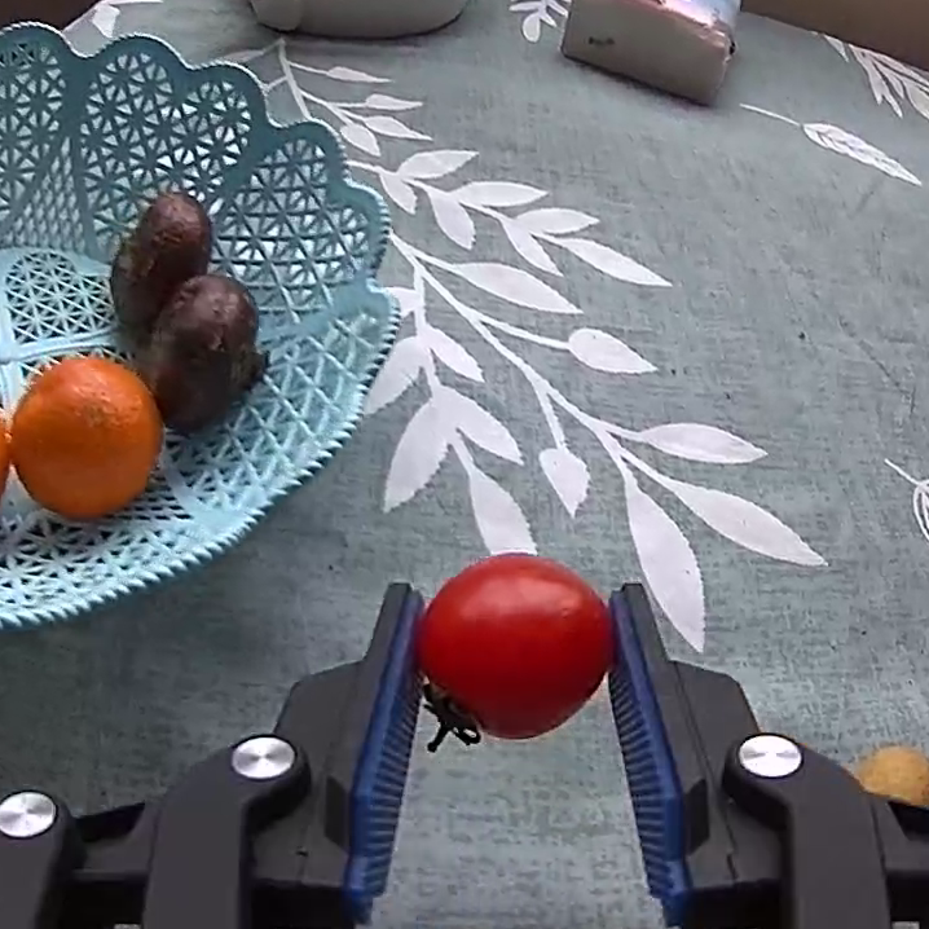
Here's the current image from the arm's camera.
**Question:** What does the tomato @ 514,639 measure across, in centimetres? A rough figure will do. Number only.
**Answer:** 3

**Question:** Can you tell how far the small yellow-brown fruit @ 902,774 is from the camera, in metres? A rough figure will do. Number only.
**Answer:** 0.15

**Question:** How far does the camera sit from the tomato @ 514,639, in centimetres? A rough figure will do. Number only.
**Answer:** 11

